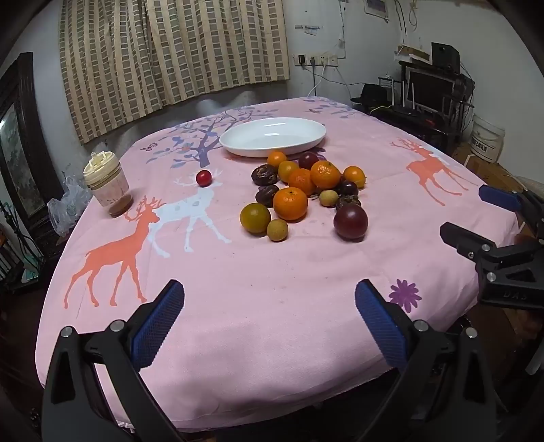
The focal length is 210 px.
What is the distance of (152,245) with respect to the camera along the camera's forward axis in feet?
0.881

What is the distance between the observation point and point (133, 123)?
101.4cm

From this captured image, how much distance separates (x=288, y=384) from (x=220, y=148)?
0.503 meters

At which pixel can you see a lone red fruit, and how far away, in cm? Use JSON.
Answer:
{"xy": [203, 178], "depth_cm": 36.4}

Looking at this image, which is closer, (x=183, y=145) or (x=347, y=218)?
(x=347, y=218)

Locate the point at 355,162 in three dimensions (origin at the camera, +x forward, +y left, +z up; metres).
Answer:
(0.376, -0.170, 0.122)

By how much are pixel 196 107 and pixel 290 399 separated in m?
1.392

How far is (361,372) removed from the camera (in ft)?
0.422

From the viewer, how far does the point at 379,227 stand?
0.239m

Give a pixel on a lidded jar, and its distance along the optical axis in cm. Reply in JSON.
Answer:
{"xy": [107, 183], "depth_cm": 29.7}

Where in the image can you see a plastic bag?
(64,207)

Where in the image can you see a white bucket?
(486,137)

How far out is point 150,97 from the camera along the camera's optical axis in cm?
82.5

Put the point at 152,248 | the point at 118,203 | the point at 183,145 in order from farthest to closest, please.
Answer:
the point at 183,145, the point at 118,203, the point at 152,248

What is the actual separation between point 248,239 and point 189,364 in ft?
0.527

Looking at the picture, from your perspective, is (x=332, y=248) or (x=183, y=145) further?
(x=183, y=145)

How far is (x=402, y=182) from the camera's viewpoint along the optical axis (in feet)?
1.000

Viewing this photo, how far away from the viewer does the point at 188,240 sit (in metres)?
0.269

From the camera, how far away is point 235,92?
3.683 feet

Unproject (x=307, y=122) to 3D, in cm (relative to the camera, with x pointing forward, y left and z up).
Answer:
(51.6, -10.3, 27.5)

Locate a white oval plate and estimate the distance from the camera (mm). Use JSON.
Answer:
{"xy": [272, 135], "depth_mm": 513}

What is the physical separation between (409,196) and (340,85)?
139.1 centimetres
